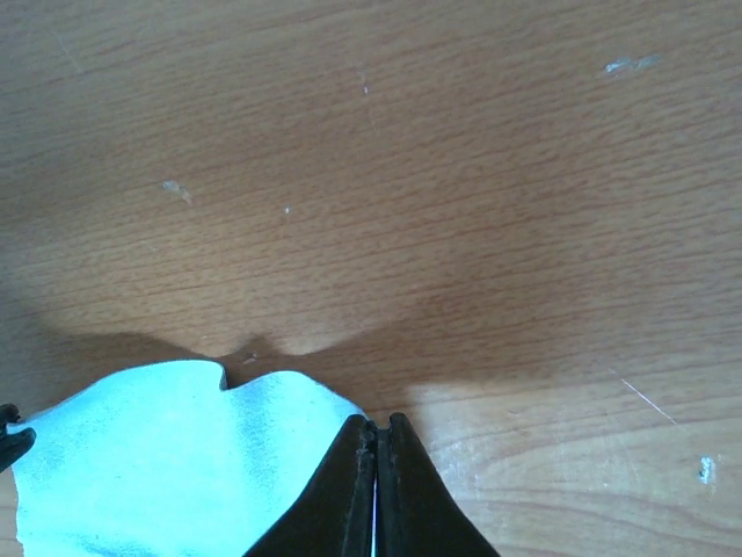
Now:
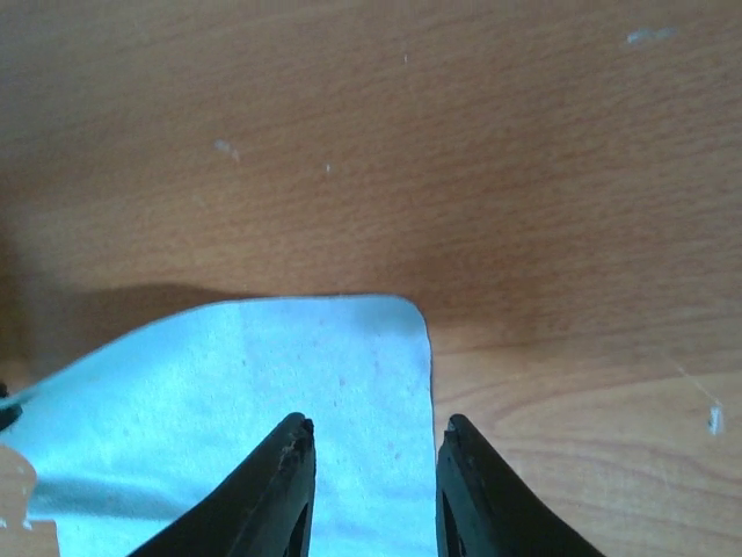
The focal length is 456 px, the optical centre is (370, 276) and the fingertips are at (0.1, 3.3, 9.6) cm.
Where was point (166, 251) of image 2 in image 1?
[117, 298]
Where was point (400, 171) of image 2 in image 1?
[365, 212]
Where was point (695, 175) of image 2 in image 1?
[682, 215]
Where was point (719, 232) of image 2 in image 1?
[709, 275]
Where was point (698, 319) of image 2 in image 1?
[687, 366]
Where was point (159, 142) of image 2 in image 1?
[102, 182]
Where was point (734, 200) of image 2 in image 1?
[726, 241]
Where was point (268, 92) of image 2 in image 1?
[218, 127]
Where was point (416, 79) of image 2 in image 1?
[379, 112]
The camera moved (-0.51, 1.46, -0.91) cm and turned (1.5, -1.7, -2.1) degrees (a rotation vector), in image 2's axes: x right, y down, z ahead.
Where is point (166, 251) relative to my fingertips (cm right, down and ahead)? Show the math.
In image 1: (117, 298)
Lens distortion: small
Without the rotation = (117, 298) rotated by (-1.5, 1.7, 2.1) degrees = (133, 301)
Shift in y = 301 - 251 = 50 px
Pixels from centre = 301 - 276 = 25 px
Depth = (focal length · move down - pixels from centre · move ahead) / shift = (456 · 1.46 - 25 · (-0.91)) / 50 = (665.76 - (-22.75)) / 50 = 688.51 / 50 = 13.8 cm
Right of the camera = (x - centre x) · depth / focal length = (166 - 370) · 13.8 / 456 = -6.2 cm
Down from the camera = (y - centre y) · depth / focal length = (251 - 276) · 13.8 / 456 = -0.8 cm
Offset = (right, down, depth) - fingertips = (-6.2, -0.8, 13.8) - (0.1, 3.3, 9.6) = (-6.3, -4.1, 4.2) cm
If I closed now, would that point be between the fingertips? no
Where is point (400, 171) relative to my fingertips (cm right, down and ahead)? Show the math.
In image 1: (365, 212)
Lens distortion: small
Without the rotation = (365, 212) rotated by (-1.5, 1.7, 2.1) degrees = (381, 224)
Shift in y = 224 - 171 = 53 px
Pixels from centre = 224 - 276 = -52 px
Depth = (focal length · move down - pixels from centre · move ahead) / shift = (456 · 1.46 - (-52) · (-0.91)) / 53 = (665.76 - 47.32) / 53 = 618.44 / 53 = 11.7 cm
Right of the camera = (x - centre x) · depth / focal length = (400 - 370) · 11.7 / 456 = 0.8 cm
Down from the camera = (y - centre y) · depth / focal length = (171 - 276) · 11.7 / 456 = -2.7 cm
Offset = (right, down, depth) - fingertips = (0.8, -2.7, 11.7) - (0.1, 3.3, 9.6) = (0.7, -6.0, 2.1) cm
If I closed now, would that point be between the fingertips? no
